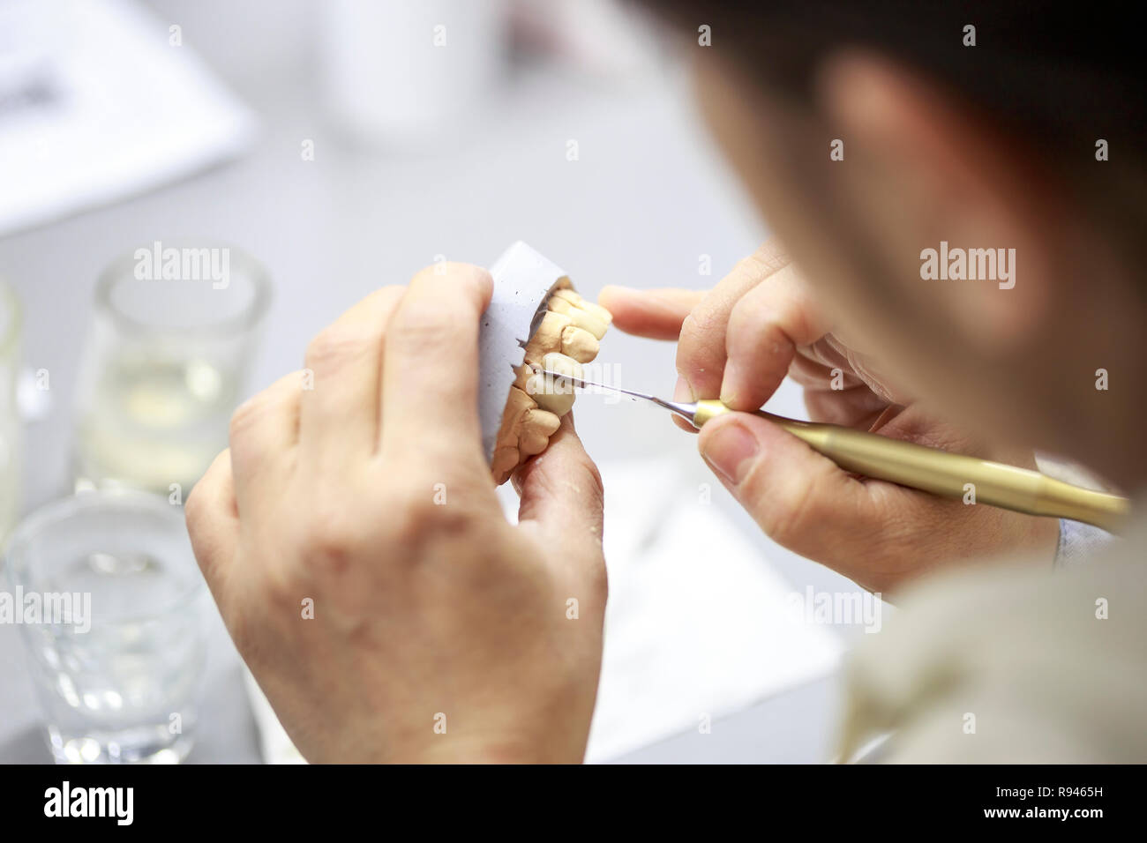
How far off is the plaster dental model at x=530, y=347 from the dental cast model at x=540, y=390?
roughly 1.1 cm
